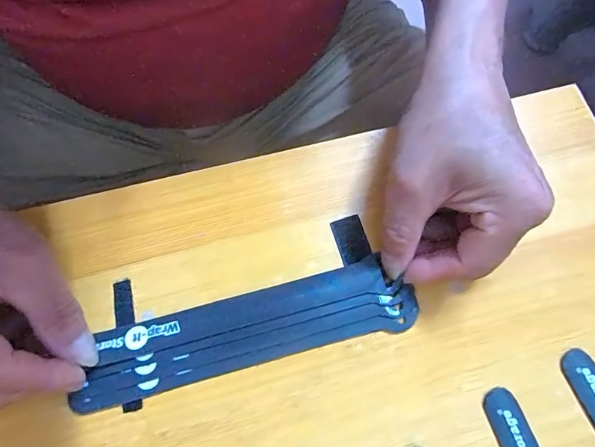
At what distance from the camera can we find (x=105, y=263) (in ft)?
0.84

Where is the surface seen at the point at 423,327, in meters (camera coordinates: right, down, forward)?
(0.075, 0.061, 0.254)

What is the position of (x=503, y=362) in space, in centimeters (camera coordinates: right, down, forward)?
(11.9, 7.9, 24.7)

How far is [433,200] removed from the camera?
8.51 inches

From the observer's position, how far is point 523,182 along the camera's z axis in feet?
0.65

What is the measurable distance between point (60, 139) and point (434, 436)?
0.37m

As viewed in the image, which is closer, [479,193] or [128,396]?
[479,193]

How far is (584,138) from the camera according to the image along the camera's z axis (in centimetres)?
29.6

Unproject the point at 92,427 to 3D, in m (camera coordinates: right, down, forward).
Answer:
(-0.111, 0.110, 0.234)

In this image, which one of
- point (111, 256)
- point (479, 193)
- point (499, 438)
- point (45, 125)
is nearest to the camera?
point (479, 193)

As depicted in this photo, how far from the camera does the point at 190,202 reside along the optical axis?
0.27 meters

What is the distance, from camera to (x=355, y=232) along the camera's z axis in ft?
0.87

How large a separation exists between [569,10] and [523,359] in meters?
0.81

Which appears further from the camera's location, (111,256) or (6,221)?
(111,256)

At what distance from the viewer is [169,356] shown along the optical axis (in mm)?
242

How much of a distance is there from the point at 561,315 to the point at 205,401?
0.21 metres

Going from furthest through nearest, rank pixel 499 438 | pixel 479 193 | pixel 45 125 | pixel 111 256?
pixel 45 125 → pixel 111 256 → pixel 499 438 → pixel 479 193

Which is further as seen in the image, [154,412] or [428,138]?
[154,412]

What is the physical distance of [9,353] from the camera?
196 mm

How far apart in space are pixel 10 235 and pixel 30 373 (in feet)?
0.22

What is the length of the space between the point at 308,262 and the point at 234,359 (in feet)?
0.23

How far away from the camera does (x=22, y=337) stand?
0.21m

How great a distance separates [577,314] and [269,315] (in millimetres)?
185
